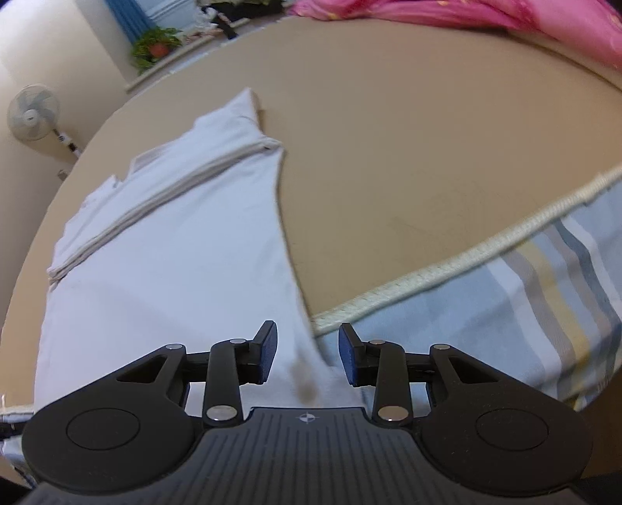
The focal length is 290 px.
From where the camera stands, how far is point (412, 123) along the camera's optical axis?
317 mm

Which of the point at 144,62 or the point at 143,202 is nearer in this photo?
the point at 143,202

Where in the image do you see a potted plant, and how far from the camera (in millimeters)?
(155, 42), 1658 millimeters

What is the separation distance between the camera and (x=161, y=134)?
0.586m

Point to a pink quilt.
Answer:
(466, 12)

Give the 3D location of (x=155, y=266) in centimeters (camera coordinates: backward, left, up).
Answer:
(-29.4, 17.4, -0.6)

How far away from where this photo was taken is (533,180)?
216 mm

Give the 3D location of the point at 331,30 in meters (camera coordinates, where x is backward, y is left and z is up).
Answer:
(-0.745, -0.067, 0.765)

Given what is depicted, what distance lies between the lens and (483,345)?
158 mm

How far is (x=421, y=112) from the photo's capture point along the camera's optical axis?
0.326 metres

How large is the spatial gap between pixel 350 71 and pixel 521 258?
46.8cm

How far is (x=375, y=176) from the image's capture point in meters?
0.281

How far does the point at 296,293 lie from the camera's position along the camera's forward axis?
0.223 metres

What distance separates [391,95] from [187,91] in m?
0.723

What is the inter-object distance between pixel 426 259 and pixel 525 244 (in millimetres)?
85

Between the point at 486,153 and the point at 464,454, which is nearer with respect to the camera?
the point at 464,454

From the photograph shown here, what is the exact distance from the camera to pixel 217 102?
584 mm

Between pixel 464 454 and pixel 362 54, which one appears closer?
pixel 464 454

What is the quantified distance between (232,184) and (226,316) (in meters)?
0.174

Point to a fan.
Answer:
[33,113]
